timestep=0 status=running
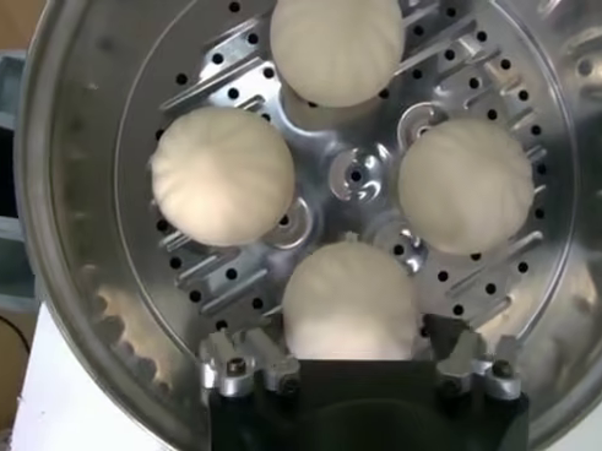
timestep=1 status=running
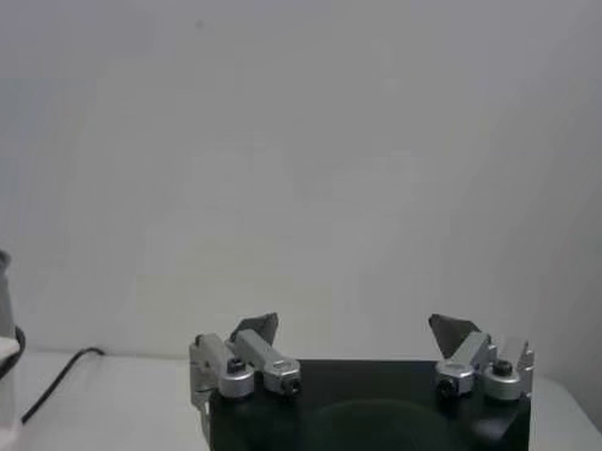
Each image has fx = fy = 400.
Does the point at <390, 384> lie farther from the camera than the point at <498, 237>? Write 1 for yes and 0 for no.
0
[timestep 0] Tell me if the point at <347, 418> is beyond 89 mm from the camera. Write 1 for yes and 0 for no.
1
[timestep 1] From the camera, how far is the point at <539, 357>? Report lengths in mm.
510 mm
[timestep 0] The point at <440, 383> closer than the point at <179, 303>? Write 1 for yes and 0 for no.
1
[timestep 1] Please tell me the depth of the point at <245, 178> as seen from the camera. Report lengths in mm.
543 mm
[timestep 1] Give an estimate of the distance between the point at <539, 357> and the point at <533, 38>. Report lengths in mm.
403 mm
